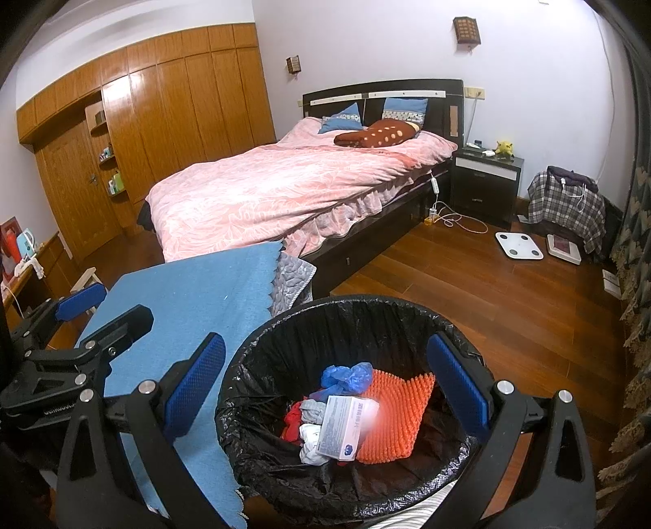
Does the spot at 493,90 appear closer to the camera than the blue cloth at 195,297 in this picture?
No
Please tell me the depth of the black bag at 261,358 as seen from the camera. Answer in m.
0.348
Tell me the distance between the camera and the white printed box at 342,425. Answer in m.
0.310
